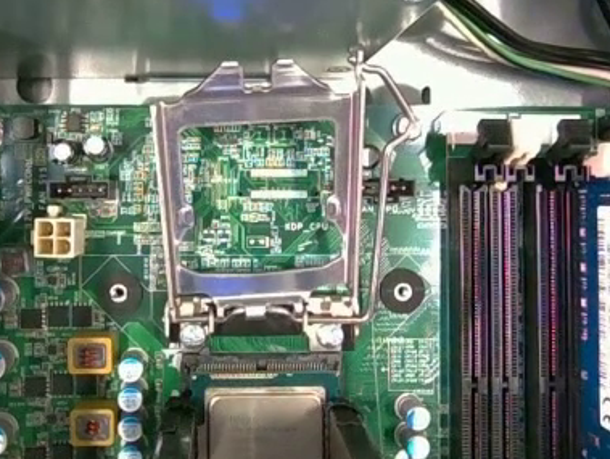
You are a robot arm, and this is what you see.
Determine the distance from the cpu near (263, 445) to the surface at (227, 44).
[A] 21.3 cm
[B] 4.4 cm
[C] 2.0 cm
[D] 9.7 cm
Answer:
D
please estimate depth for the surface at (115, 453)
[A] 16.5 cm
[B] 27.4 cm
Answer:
A
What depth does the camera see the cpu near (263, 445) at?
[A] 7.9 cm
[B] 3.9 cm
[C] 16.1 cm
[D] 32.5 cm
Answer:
C
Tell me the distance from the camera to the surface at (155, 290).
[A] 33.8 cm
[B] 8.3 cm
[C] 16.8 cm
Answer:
C
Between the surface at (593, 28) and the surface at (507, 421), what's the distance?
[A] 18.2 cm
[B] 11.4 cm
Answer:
B
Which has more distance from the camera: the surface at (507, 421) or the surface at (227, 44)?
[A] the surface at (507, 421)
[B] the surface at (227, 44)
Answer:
A
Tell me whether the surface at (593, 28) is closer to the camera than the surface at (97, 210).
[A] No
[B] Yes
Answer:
A
